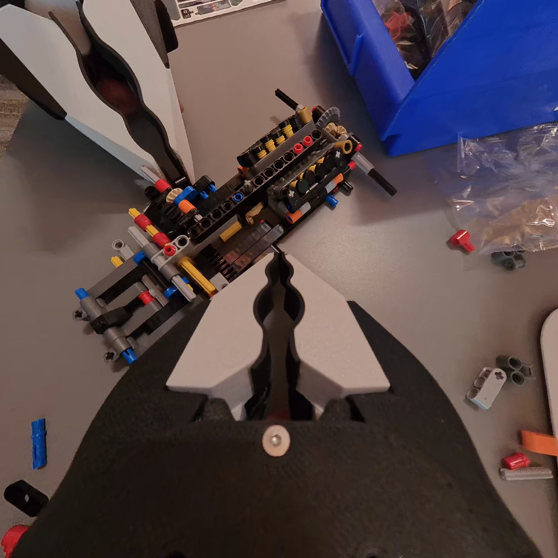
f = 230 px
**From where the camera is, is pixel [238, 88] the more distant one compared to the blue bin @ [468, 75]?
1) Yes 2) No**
1

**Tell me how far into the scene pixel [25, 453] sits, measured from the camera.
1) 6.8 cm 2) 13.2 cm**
2

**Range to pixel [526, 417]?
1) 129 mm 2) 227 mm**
1

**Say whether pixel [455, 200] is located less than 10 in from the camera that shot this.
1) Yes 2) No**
1

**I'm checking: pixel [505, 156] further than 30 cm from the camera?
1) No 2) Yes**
1

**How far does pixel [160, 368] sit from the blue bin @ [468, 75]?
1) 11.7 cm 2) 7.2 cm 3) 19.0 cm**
3

